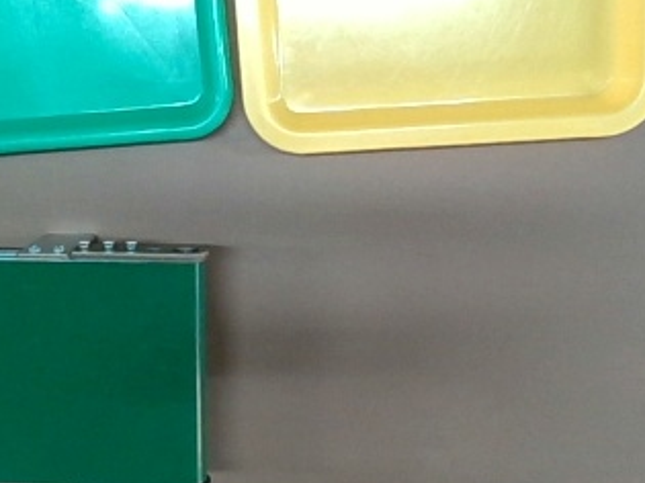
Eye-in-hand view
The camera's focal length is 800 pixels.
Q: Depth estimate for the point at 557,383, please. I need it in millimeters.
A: 567 millimeters
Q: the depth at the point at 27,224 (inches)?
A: 21.3 inches
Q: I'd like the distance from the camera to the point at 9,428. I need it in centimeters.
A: 49.6 centimeters
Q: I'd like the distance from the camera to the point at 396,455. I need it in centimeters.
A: 57.7 centimeters
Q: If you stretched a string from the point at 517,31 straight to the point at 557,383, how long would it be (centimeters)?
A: 24.6 centimeters
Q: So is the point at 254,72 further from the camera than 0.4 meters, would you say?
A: Yes
